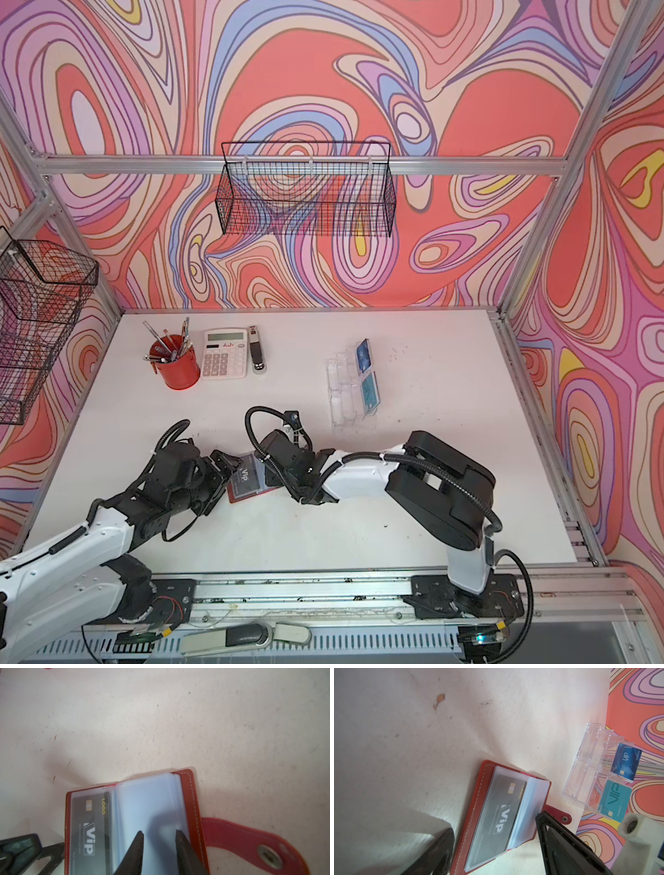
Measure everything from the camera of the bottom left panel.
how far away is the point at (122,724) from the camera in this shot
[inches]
Depth: 5.7 in.

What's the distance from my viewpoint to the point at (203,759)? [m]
Around 0.108 m.

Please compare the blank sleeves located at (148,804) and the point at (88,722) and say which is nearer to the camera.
The blank sleeves located at (148,804) is closest.

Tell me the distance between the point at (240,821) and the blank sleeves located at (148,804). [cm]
Around 7.9 cm, point to point.

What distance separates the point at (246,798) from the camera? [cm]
It's 9.3 cm away.

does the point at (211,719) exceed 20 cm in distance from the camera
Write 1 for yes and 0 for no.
0

